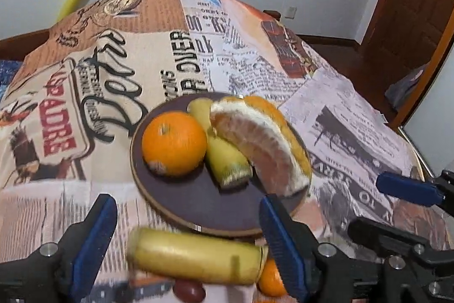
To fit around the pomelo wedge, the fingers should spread 5.2 cm.
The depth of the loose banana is 17.5 cm.
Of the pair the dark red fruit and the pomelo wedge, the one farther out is the pomelo wedge.
